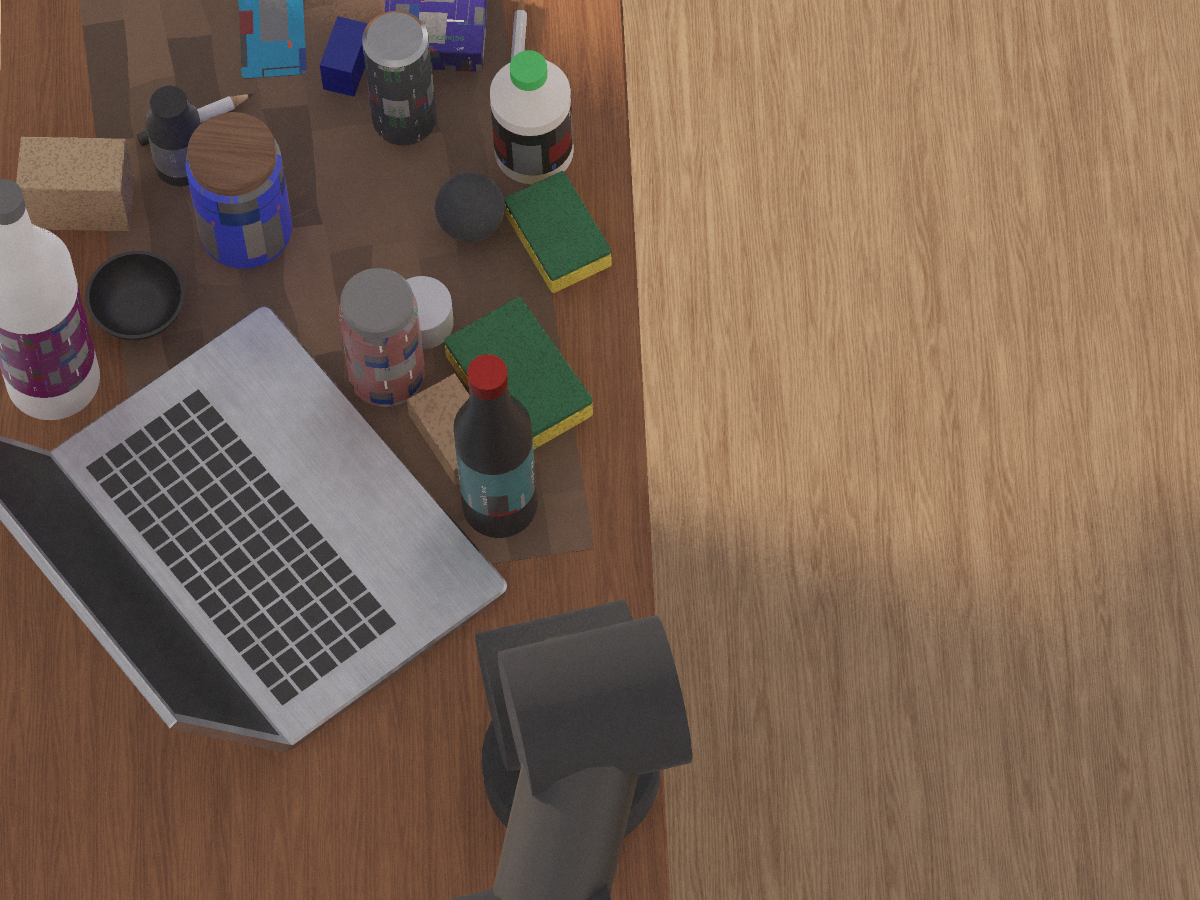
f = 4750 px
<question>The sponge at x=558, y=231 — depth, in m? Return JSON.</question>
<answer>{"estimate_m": 3.85}</answer>
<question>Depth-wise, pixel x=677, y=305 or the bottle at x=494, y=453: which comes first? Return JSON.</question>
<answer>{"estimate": "bottle at x=494, y=453"}</answer>
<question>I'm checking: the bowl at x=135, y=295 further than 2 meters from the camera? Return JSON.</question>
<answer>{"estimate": true}</answer>
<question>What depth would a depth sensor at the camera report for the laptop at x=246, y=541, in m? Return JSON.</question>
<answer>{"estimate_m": 3.75}</answer>
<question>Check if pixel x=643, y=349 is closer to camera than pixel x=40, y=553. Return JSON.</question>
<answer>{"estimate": false}</answer>
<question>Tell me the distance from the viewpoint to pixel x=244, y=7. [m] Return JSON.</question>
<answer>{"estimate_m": 3.98}</answer>
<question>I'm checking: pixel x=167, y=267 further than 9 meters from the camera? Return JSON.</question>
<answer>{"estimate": false}</answer>
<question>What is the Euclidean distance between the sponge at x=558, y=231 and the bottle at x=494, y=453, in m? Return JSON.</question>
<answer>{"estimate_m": 0.29}</answer>
